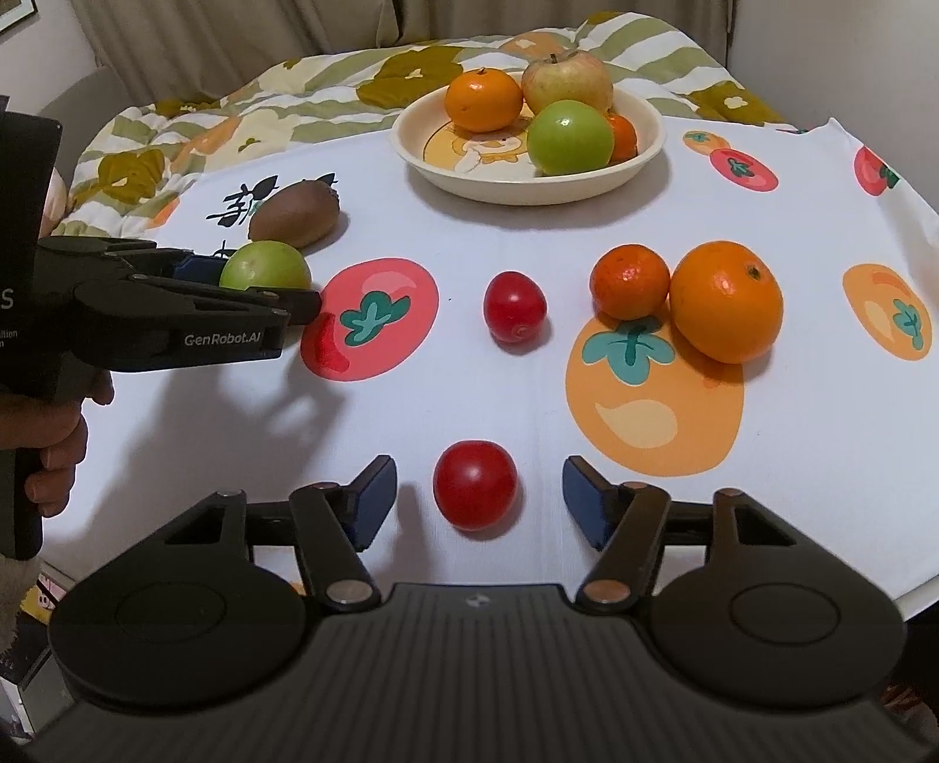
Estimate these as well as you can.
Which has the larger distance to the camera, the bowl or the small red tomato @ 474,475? Of the two, the bowl and the small red tomato @ 474,475, the farther is the bowl.
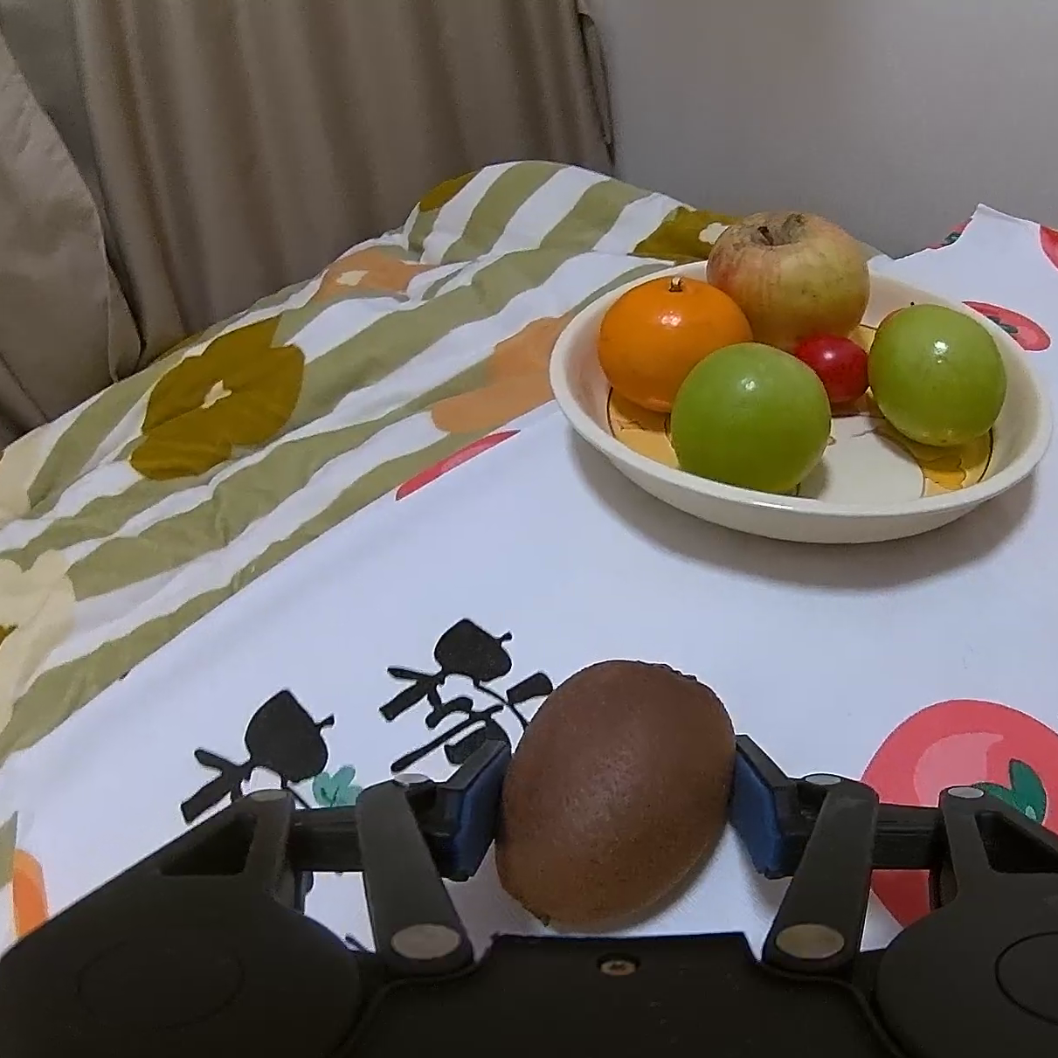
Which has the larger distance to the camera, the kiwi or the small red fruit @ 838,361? Of the two, the kiwi and the small red fruit @ 838,361, the farther is the small red fruit.
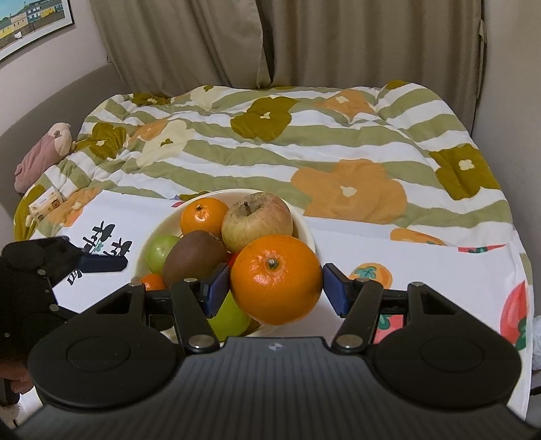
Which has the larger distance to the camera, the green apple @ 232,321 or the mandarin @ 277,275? Of the two, the green apple @ 232,321 and the mandarin @ 277,275, the farther is the green apple.
